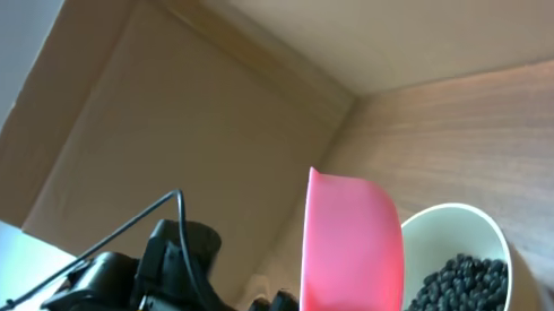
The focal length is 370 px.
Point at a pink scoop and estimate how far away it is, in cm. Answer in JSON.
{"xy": [352, 266], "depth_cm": 12.1}
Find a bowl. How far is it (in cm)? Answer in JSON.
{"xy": [450, 230], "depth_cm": 33.2}
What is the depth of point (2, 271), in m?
2.21
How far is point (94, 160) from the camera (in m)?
0.94
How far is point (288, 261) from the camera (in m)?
0.88
